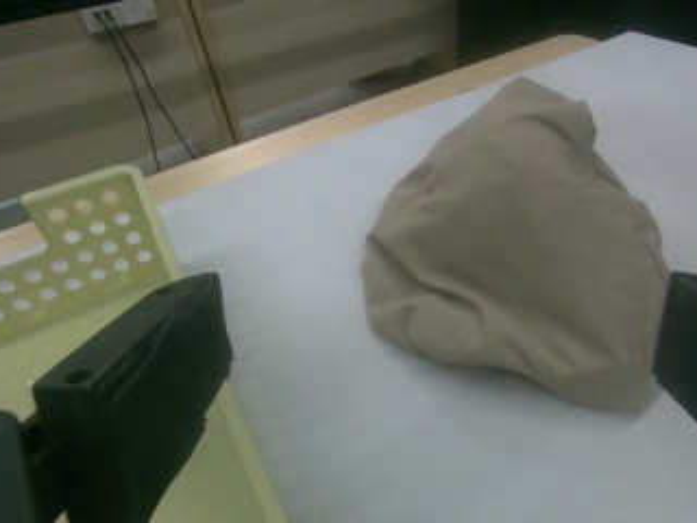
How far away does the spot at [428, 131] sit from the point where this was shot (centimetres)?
Roughly 45.6 centimetres from the viewpoint.
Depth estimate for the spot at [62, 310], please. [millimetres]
That's 323 millimetres.
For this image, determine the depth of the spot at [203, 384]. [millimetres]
Depth: 86 millimetres.
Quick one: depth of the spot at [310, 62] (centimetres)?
Looks like 157.0 centimetres.
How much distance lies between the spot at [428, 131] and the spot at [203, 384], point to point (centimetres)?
Roughly 41.2 centimetres in a straight line.
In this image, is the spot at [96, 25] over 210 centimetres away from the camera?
No
